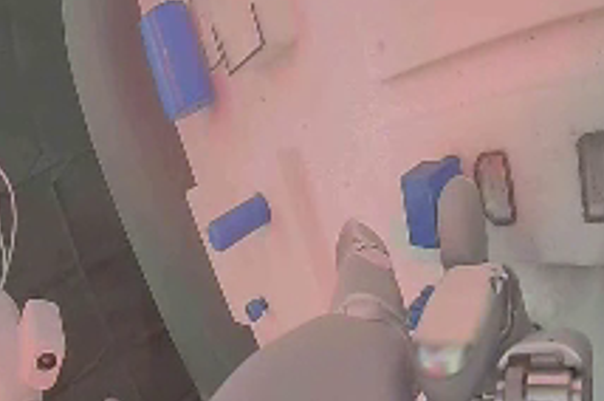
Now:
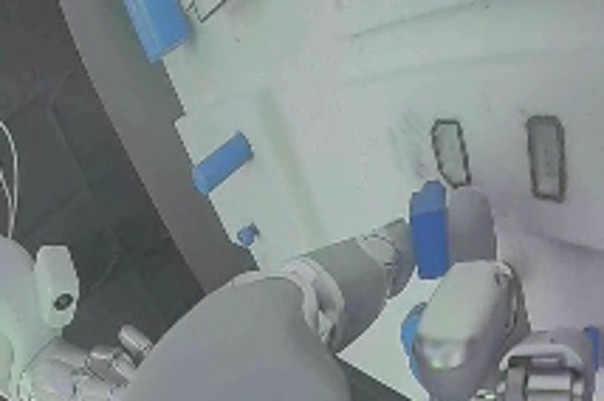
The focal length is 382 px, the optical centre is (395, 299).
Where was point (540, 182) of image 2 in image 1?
[591, 204]
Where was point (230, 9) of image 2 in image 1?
[259, 64]
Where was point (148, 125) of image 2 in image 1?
[153, 209]
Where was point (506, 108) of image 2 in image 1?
[556, 130]
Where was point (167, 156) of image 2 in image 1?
[172, 237]
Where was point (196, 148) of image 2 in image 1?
[207, 215]
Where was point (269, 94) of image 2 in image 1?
[293, 153]
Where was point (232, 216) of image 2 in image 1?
[239, 289]
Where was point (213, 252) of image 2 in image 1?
[211, 338]
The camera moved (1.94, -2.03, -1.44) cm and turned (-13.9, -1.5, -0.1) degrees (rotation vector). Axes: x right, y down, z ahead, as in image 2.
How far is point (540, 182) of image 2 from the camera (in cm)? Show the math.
Match in image 1: (591, 204)
Lens distortion: too large to triangulate
Estimated depth ≈ 11.8 cm
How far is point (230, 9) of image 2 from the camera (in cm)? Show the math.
Match in image 1: (259, 64)
Lens distortion: too large to triangulate
Estimated depth ≈ 17.8 cm
